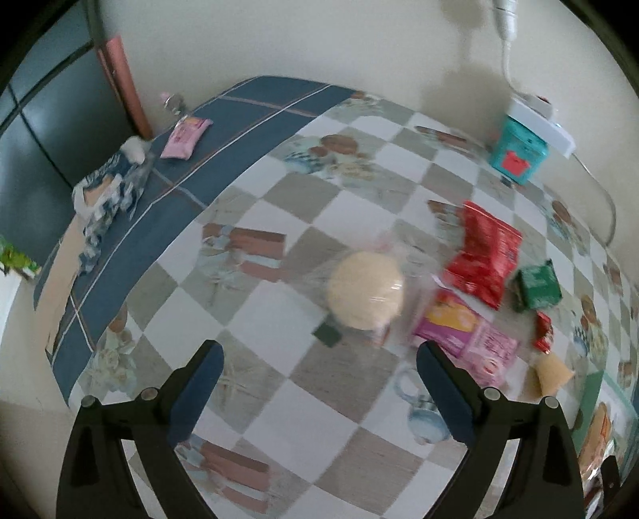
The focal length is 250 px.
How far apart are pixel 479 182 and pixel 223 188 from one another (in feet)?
1.102

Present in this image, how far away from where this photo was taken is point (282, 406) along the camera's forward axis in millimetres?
165

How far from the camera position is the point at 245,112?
34.9cm

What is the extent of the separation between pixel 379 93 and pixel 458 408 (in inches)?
19.46

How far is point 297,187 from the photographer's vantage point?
0.258m

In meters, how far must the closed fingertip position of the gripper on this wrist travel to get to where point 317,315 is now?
0.066

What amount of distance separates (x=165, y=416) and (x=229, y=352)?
5.18 inches

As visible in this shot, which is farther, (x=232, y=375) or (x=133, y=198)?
(x=133, y=198)

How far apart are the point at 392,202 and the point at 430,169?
0.298ft

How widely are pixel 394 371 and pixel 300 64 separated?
22.75 inches

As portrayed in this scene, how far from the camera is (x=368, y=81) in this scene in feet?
1.154

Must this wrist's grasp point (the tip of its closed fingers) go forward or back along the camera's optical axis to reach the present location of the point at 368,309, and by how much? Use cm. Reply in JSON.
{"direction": "forward", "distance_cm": 2.6}

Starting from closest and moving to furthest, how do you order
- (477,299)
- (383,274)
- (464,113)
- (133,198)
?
(383,274)
(477,299)
(133,198)
(464,113)

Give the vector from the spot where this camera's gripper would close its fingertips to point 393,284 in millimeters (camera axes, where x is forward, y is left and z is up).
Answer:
(23, -49, 29)

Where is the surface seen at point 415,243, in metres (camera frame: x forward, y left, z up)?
(0.224, -0.094, 0.030)

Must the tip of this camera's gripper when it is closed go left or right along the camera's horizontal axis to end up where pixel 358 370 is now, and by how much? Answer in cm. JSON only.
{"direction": "right", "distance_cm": 3.1}

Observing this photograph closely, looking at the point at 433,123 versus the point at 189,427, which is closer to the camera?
the point at 189,427

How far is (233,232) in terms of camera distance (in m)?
0.233

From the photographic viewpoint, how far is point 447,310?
163 millimetres

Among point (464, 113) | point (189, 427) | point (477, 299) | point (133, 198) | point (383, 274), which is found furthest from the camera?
point (464, 113)

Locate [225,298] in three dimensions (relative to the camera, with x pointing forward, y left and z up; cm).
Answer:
(20.4, 8.2, -2.1)

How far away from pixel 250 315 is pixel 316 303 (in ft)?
0.184

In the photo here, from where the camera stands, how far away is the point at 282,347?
0.185m

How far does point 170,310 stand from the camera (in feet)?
0.651

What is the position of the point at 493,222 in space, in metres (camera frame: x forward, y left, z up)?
(0.183, -0.163, 0.048)

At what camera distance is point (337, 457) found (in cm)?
14.6

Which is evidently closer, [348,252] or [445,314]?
[445,314]
